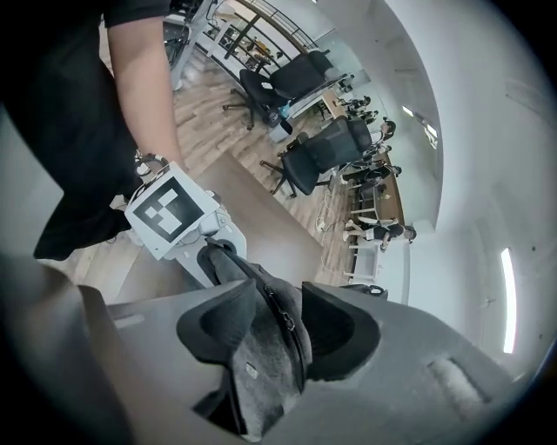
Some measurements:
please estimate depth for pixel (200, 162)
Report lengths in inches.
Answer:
Somewhere near 42 inches.
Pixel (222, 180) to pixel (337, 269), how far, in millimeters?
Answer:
About 2902 millimeters apart.
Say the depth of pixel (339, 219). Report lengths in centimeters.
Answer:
I'd estimate 287 centimeters.
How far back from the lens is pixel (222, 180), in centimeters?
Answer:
The camera is 45 centimeters from pixel (222, 180).
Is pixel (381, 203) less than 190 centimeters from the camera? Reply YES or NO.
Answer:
NO
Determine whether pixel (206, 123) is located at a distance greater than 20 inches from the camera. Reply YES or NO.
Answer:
YES
